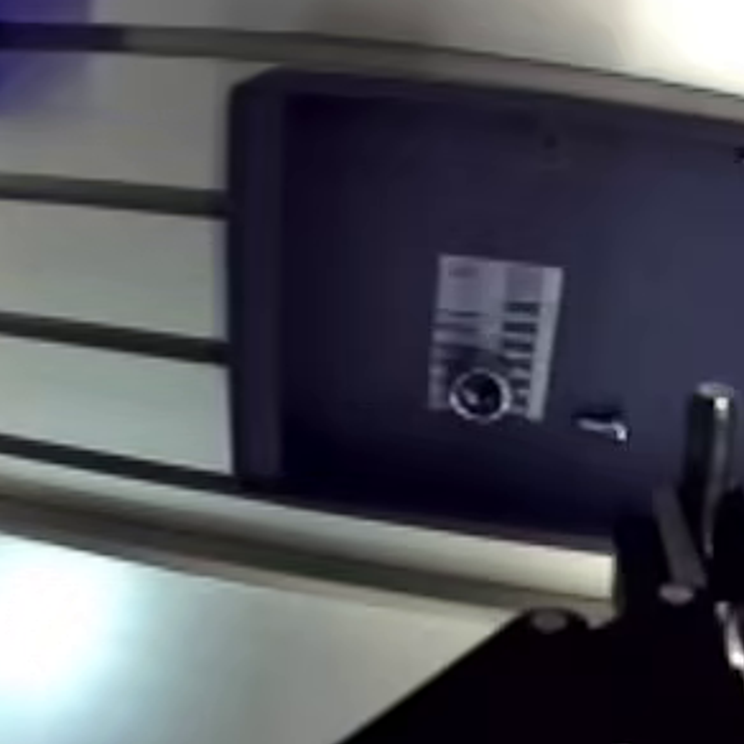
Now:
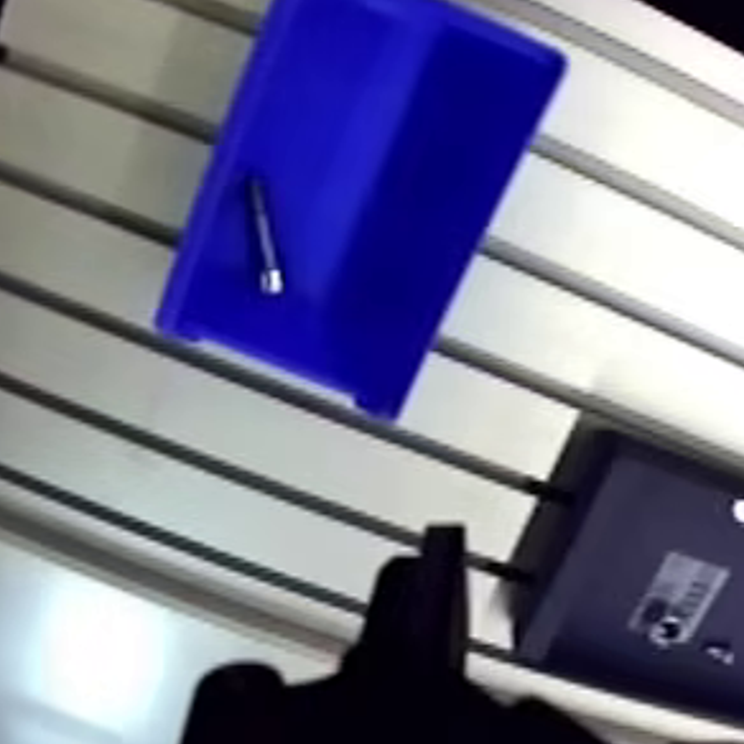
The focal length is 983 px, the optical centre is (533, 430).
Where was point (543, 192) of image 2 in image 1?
out of view
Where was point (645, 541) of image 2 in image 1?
[392, 245]
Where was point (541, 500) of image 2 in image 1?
[226, 224]
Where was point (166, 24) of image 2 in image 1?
out of view
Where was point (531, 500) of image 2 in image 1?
[213, 229]
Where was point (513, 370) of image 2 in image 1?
[123, 41]
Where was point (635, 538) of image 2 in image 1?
[368, 244]
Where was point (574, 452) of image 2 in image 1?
[238, 130]
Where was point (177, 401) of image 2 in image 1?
out of view
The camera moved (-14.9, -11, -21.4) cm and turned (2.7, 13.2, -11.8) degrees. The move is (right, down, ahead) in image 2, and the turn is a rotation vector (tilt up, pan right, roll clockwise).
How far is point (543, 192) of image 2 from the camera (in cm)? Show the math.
In image 1: out of view, so can't triangulate
Estimated depth ≈ 41.1 cm
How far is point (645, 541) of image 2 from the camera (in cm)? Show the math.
In image 1: (392, 245)
Lens distortion: small
Without the rotation = (392, 245) rotated by (-2.7, -13.2, 11.8) degrees = (192, 233)
Parallax in x = 192 − 645 = -453 px
Pixels from centre = 192 − 533 = -341 px
Depth = (focal length × move right − pixels from centre × move ahead) / parallax = (983 × (-14.9) − (-341) × (-21.4)) / (-453) = (-14646.7 − 7297.4) / (-453) = -21944.1 / (-453) = 48.4 cm
